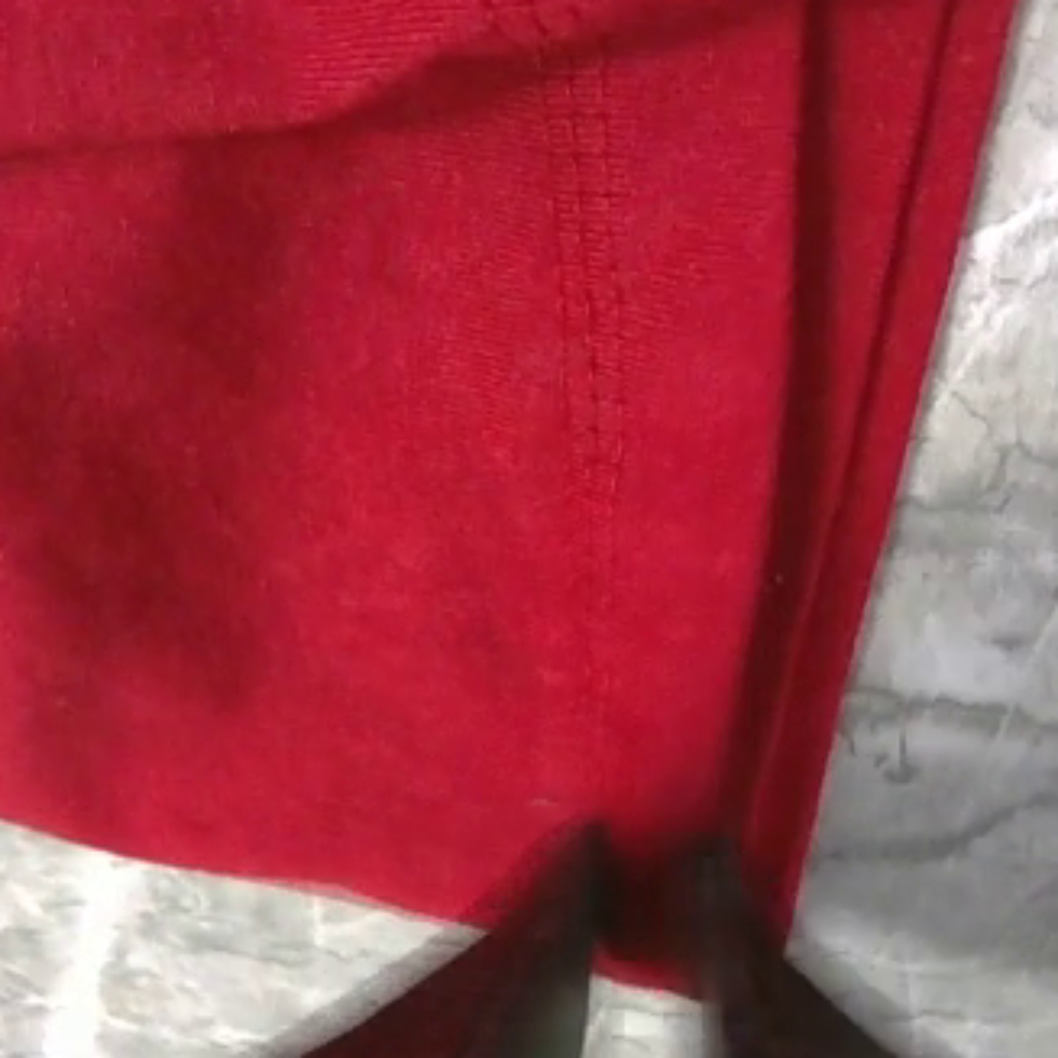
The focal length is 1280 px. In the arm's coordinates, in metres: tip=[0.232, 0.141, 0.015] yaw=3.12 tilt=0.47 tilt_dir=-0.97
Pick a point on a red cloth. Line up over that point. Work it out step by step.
Red cloth: pixel (279, 402)
Going straight down, the gripper lands at: (653, 835)
Error right in the image ~ -0.040 m
Error up in the image ~ 0.050 m
Image right, in the arm's axes = (cos(yaw), sin(yaw)) = (cos(3.12), sin(3.12)) = (-1.000, 0.022)
Image up, in the arm's axes = (-sin(yaw), cos(yaw)) = (-0.022, -1.000)
Move = error right * image right + error up * image up = -0.040 * (-1.000, 0.022) + 0.050 * (-0.022, -1.000) = (0.039, -0.051) m
Goal = tip + move = (0.232, 0.141) + (0.039, -0.051) = (0.271, 0.090) m
Length of the move = sqrt(0.039**2 + (-0.051)**2) = 0.064 m
Lined up to begin with (within 0.02 m)? 0.064 >= 0.02, so no
